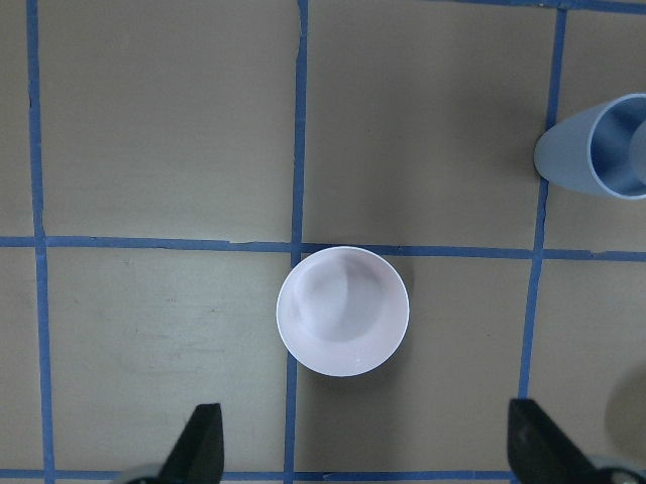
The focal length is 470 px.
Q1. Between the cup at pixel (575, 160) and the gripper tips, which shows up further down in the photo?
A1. The gripper tips are further down in the photo.

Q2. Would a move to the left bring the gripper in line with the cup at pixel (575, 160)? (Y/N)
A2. N

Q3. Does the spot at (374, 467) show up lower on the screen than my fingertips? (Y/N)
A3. Y.

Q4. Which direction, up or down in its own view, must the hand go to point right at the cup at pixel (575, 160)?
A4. Up, toward the cup at pixel (575, 160).

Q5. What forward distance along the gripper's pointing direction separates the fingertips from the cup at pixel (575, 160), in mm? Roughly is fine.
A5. The cup at pixel (575, 160): 224 mm.

